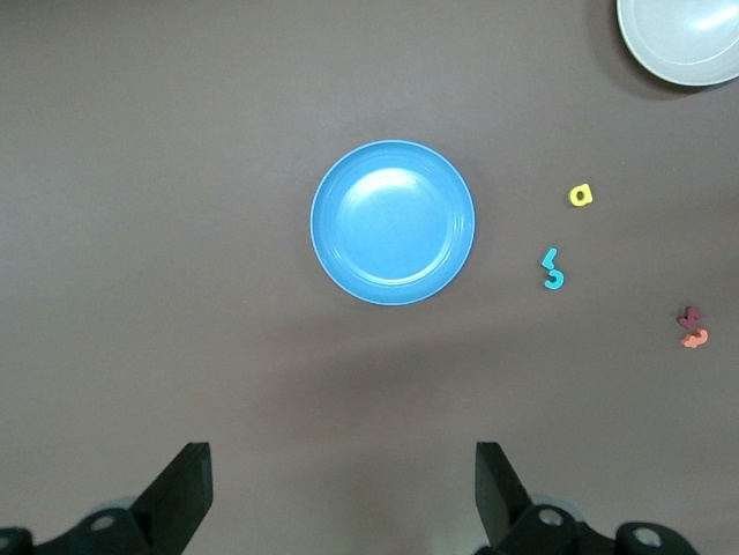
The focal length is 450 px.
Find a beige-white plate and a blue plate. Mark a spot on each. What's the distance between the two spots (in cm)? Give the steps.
Beige-white plate: pixel (681, 39), depth ≈ 51.0 cm
Blue plate: pixel (393, 221), depth ≈ 55.4 cm
Difference across the image ≈ 38.7 cm
Depth difference = 55.4 − 51.0 = 4.4 cm
Total distance = √(difference across the image² + depth difference²) = √(38.7² + 4.4²) = 38.9 cm
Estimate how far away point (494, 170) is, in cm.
54.7
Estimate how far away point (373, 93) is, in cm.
53.3
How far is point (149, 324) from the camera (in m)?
0.594
